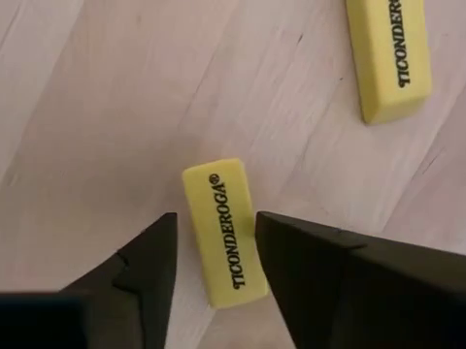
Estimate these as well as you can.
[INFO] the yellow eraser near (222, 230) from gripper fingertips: 0.2 cm
